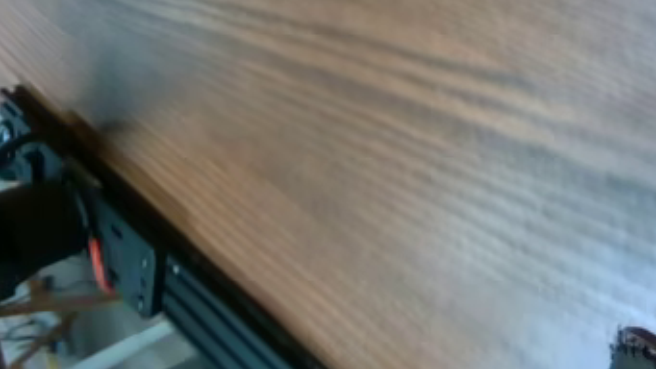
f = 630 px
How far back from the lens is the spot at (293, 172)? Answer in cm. ~33.5 centimeters.
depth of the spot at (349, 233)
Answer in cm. ~32.2 centimeters.
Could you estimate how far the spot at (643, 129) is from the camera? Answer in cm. ~21.4 centimeters.
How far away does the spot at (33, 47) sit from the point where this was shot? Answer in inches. ~19.7 inches.
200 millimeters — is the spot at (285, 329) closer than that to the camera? Nope.
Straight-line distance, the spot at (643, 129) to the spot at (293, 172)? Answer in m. ~0.175 meters.
